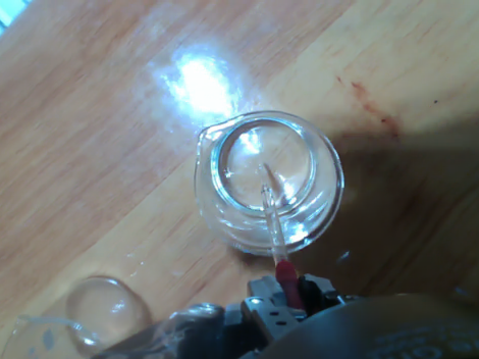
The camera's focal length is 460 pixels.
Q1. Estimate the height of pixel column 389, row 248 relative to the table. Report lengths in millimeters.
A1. 0 mm.

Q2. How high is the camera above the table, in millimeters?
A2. 350 mm.

